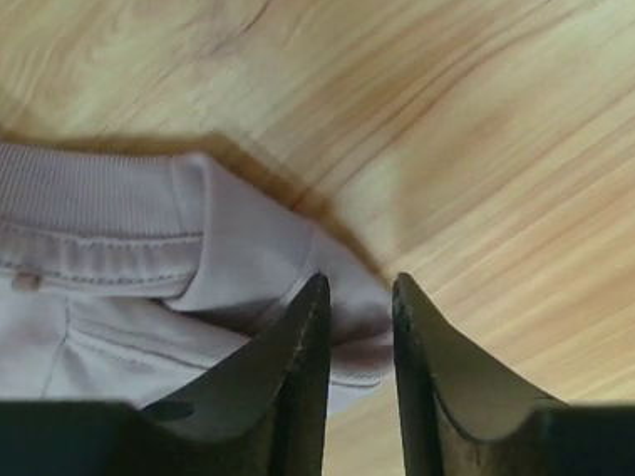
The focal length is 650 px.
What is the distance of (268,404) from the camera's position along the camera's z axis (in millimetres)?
82

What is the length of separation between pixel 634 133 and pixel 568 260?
0.036 metres

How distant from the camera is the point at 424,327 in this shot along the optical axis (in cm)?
11.3

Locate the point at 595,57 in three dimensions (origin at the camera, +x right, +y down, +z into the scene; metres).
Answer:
(0.055, -0.035, 0.122)

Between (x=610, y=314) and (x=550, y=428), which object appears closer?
(x=550, y=428)

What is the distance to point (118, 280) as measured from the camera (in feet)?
0.468

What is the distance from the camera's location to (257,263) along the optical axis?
0.480 ft

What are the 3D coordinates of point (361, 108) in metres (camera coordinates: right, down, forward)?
(0.009, -0.027, 0.133)

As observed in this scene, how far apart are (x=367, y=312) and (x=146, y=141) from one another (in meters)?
0.066

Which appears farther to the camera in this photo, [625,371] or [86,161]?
[625,371]

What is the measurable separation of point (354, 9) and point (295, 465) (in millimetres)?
81

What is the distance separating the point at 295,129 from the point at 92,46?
1.70 inches

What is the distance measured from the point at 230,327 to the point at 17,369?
2.23 inches

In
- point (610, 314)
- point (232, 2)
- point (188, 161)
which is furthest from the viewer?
point (610, 314)

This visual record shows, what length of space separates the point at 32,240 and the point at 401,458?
0.433 ft

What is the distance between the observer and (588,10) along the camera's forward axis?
0.381 feet

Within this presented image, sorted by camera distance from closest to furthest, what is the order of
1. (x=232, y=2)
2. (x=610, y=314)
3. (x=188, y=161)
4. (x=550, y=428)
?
(x=550, y=428) < (x=232, y=2) < (x=188, y=161) < (x=610, y=314)

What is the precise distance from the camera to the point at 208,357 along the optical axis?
0.154 m

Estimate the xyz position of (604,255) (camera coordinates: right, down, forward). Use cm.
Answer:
(6.9, 0.4, 15.3)

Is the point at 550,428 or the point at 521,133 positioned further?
the point at 521,133

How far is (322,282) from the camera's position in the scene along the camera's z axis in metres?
0.145

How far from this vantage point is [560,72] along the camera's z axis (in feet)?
0.408

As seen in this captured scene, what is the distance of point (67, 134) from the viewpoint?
0.143 metres
